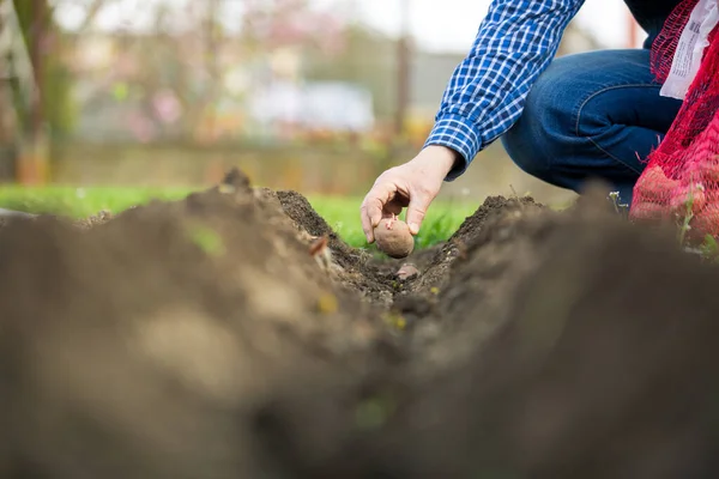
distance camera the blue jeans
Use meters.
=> around 1.86 meters
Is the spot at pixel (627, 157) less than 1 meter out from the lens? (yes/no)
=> no
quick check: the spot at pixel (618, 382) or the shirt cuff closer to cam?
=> the spot at pixel (618, 382)
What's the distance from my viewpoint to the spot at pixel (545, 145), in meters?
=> around 1.88 meters
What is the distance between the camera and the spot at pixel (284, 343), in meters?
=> around 1.04 meters
